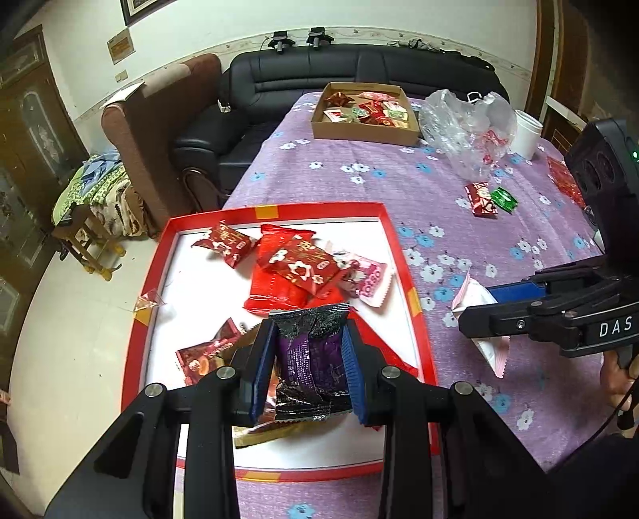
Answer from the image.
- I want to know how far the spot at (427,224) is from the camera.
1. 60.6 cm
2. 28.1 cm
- 2
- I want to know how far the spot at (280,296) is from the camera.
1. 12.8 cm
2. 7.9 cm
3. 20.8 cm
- 3
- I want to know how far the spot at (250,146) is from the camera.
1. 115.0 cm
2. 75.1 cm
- 1
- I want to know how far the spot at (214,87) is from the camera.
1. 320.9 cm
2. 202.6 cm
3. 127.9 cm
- 3
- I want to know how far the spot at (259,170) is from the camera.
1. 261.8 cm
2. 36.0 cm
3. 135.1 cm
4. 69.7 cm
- 2
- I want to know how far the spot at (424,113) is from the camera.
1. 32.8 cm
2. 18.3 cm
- 1
